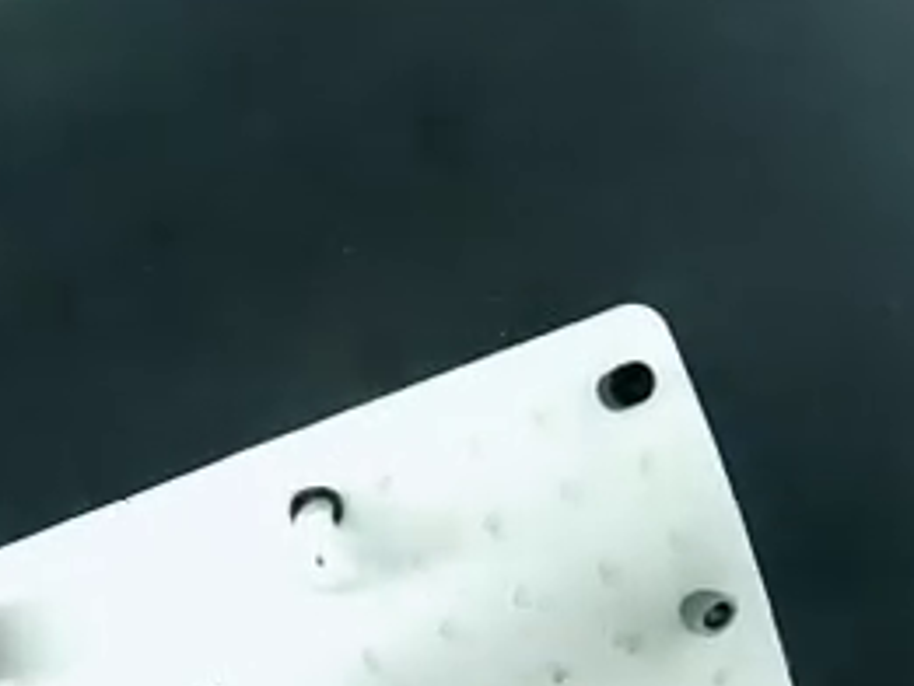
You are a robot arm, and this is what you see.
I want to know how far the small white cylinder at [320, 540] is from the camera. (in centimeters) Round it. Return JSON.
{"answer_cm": 18}

